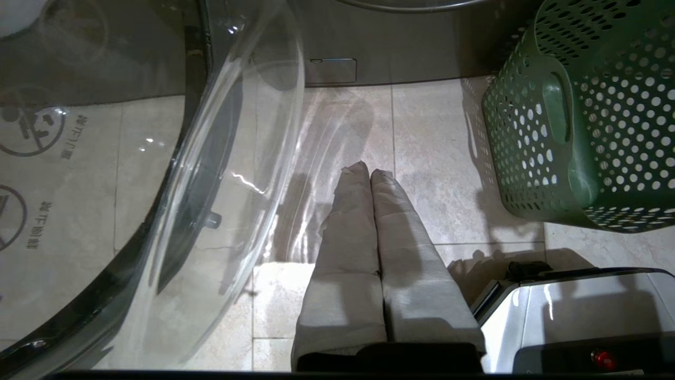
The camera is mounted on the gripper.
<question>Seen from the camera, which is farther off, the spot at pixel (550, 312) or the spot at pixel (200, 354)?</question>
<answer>the spot at pixel (200, 354)</answer>
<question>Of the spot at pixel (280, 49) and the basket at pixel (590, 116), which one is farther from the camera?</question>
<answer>the basket at pixel (590, 116)</answer>
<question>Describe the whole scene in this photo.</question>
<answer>Two pale, padded gripper fingers point forward over a light tiled floor. On the left is a clear, rounded door with printed warning symbols, standing open beside a grey appliance. A green basket full of holes sits at the upper right, and a white and black device is at the lower right.</answer>
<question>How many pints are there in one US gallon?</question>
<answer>There are eight pints in one US gallon.</answer>
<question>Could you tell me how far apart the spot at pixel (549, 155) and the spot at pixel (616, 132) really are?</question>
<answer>around 29.4 centimeters</answer>
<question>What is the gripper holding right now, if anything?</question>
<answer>Nothing; its fingers are closed and empty.</answer>
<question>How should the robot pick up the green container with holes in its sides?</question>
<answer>Grip it firmly by the handle opening in its rim and keep it level as it lifts.</answer>
